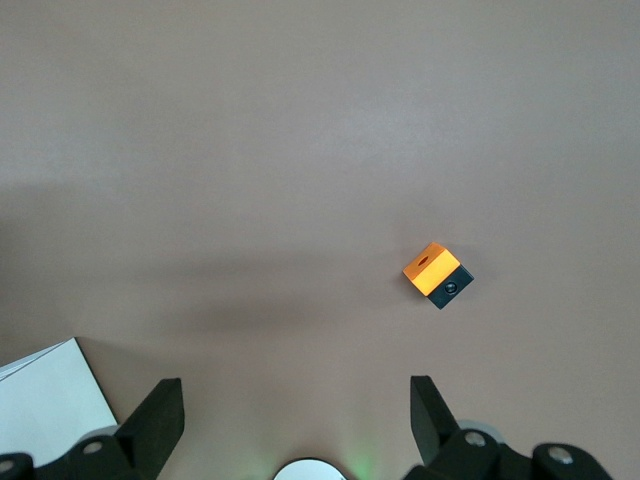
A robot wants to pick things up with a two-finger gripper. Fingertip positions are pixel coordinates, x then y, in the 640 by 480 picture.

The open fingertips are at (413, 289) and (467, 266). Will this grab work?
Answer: Yes

